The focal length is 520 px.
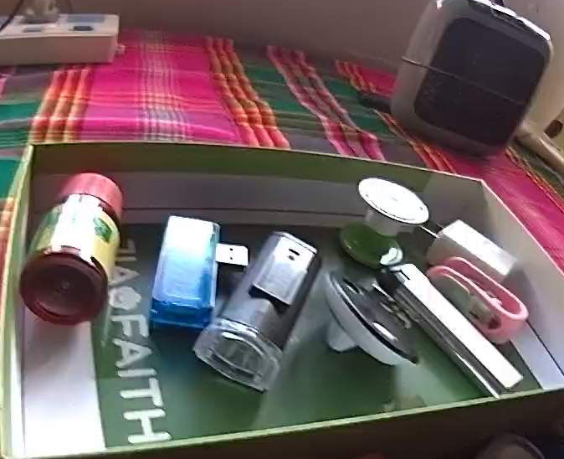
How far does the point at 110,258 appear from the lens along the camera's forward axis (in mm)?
172

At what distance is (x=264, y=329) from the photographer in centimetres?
16.4

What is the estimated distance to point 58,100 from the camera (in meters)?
0.318

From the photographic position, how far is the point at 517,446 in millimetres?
157

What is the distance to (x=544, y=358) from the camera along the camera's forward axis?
229 mm

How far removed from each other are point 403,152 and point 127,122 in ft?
0.667

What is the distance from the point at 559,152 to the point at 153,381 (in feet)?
1.800

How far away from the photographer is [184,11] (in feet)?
1.775

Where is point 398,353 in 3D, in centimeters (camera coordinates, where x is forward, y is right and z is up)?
(17.3, 4.1, -4.3)

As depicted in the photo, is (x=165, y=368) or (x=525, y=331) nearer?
(x=165, y=368)

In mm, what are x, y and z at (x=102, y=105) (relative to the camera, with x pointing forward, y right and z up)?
(329, -120, 89)

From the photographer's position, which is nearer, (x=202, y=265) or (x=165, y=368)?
(x=165, y=368)

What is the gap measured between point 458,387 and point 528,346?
0.209ft

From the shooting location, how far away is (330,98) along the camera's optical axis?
0.451m

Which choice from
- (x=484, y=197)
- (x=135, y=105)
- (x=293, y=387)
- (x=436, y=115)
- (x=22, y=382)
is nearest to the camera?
(x=22, y=382)

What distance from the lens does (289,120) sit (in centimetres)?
37.3

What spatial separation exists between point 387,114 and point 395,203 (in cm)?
25.1

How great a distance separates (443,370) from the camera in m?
0.201

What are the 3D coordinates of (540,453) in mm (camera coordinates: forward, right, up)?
(157, 94, -77)

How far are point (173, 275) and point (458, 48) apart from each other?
0.320 m

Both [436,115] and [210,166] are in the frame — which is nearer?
[210,166]

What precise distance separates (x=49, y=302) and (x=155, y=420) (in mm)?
56

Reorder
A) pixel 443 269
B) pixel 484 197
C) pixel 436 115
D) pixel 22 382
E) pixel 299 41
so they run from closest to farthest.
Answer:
pixel 22 382
pixel 443 269
pixel 484 197
pixel 436 115
pixel 299 41
